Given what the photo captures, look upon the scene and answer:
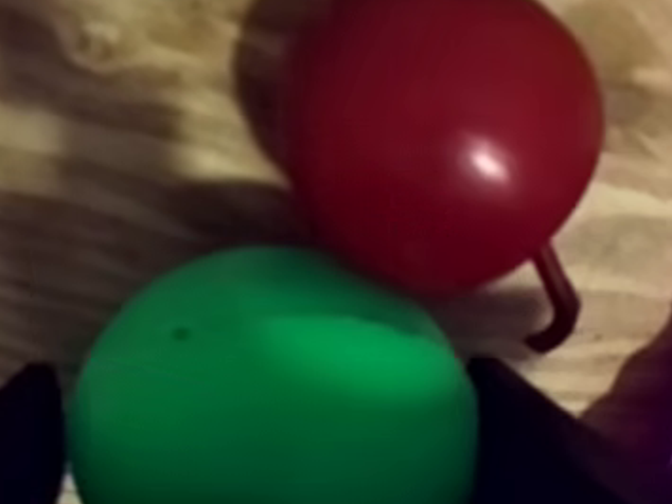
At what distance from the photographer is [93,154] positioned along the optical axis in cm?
13.1

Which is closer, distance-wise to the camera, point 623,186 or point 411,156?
point 411,156

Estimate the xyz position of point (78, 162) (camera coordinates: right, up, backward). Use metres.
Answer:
(-0.048, 0.017, -0.131)

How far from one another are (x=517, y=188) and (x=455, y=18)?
0.024 metres

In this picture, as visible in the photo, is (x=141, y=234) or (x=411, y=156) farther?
(x=141, y=234)

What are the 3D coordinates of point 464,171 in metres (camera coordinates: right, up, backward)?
(0.017, 0.010, -0.094)

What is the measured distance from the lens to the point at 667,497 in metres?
0.079

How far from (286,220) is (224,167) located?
16 millimetres

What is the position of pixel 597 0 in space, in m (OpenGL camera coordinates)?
(0.053, 0.049, -0.133)

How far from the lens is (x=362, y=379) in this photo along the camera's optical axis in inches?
3.81

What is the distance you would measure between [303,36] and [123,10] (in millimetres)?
41

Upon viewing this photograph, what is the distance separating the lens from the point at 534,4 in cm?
9.8

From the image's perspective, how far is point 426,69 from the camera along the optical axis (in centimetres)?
9.2

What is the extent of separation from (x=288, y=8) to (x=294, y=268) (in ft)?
0.163

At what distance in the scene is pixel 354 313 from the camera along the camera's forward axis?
0.336 feet

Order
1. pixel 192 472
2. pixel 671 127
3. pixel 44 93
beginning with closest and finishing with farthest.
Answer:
1. pixel 192 472
2. pixel 44 93
3. pixel 671 127

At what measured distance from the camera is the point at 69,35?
4.78 inches

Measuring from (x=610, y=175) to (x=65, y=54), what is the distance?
0.112 metres

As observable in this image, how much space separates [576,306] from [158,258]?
8.0cm

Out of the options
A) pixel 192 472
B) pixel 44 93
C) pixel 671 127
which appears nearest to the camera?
pixel 192 472

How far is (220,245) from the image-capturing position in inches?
5.64

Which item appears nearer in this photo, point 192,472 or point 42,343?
point 192,472

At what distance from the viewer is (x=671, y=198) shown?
0.501 ft
